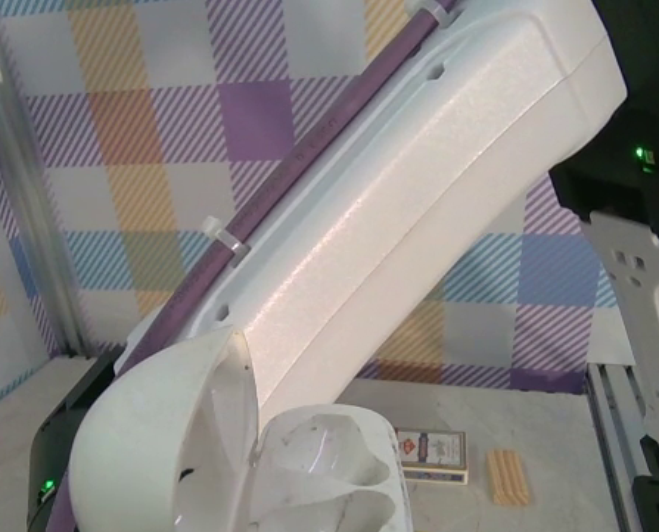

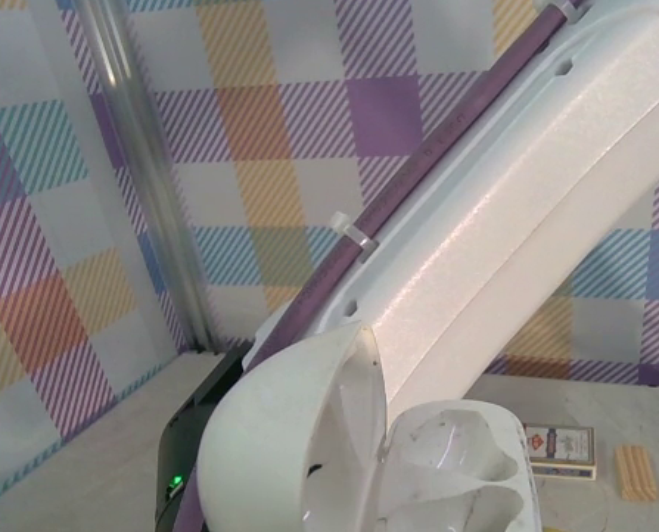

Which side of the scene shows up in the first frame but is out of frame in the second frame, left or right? Right
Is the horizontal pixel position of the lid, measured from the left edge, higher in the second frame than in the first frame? Yes
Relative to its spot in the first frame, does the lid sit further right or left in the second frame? Right
